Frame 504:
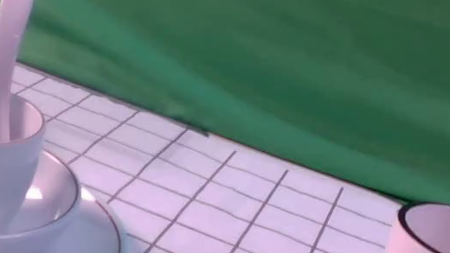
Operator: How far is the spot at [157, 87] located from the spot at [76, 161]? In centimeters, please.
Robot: That's roughly 14.5 cm.
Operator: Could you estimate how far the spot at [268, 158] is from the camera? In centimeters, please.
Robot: Around 69.7 cm.
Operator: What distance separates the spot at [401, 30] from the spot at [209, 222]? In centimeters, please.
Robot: I get 22.4 cm.
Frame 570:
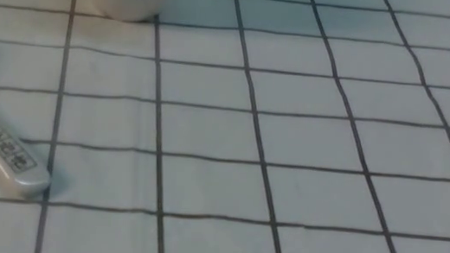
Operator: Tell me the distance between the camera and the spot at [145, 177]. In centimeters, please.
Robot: Looks like 34.7 cm.
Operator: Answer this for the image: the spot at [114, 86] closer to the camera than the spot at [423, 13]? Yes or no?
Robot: Yes
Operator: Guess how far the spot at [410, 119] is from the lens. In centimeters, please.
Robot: Approximately 42.3 cm.
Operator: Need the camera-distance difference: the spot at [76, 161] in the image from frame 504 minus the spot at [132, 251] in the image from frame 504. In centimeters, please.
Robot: Around 9.4 cm, I think.
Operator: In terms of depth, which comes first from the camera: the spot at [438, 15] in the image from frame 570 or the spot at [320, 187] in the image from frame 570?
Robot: The spot at [320, 187] in the image from frame 570 sits closer.
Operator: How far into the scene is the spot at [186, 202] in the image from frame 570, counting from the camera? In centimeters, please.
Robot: It's roughly 33.9 cm from the lens.
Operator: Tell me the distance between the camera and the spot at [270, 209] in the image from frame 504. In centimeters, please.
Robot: I'd say 61.2 cm.
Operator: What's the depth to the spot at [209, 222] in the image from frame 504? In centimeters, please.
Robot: 57.0 cm.
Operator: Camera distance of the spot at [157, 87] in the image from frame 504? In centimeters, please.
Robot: About 72.0 cm.
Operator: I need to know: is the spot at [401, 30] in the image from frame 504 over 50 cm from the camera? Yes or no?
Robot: Yes
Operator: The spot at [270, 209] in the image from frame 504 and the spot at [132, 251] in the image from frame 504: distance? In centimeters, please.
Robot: My estimate is 14.3 cm.
